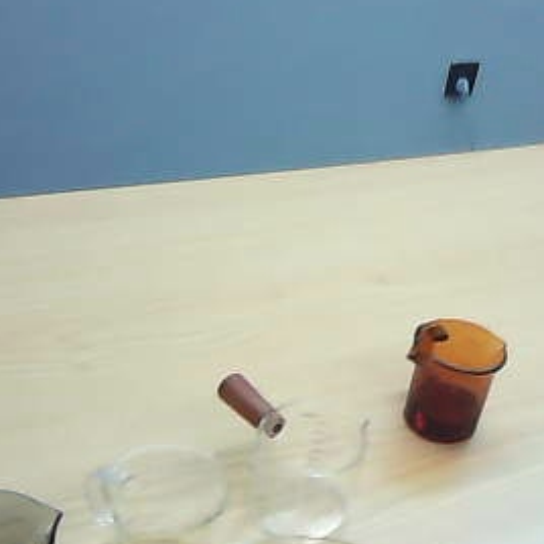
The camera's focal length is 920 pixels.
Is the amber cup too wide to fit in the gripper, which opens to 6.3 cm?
No
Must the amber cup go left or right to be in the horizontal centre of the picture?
Left
